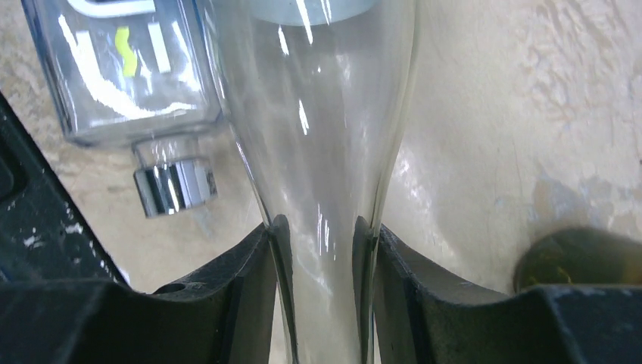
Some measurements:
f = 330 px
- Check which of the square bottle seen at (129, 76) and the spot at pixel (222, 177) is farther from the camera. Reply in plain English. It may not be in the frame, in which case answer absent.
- Between the square bottle seen at (129, 76) and the spot at pixel (222, 177), the more distant from the lens is the spot at pixel (222, 177).
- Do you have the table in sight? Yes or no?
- yes
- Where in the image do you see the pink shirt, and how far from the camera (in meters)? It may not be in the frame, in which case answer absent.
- absent
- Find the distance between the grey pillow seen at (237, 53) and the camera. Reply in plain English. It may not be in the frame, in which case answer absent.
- absent
